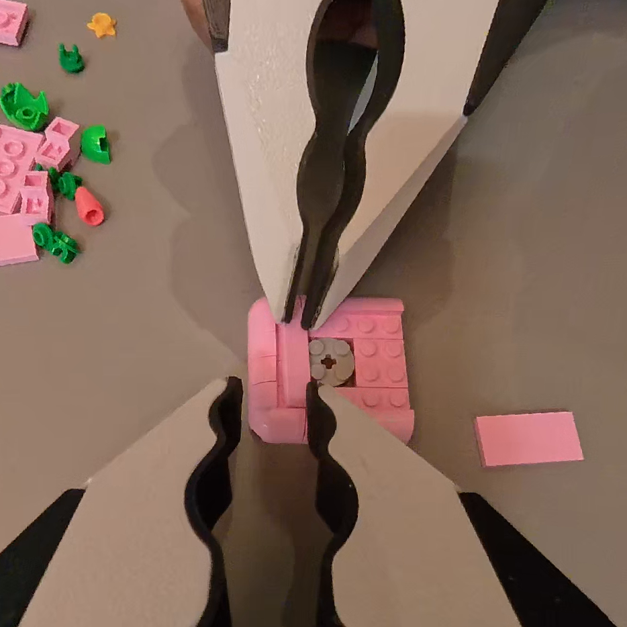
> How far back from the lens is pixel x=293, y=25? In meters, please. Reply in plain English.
In this image, the depth of pixel x=293, y=25 is roughly 0.139m.
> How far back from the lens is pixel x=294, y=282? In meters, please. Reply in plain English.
In this image, the depth of pixel x=294, y=282 is roughly 0.151m.
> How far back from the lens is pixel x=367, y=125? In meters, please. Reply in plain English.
In this image, the depth of pixel x=367, y=125 is roughly 0.148m.
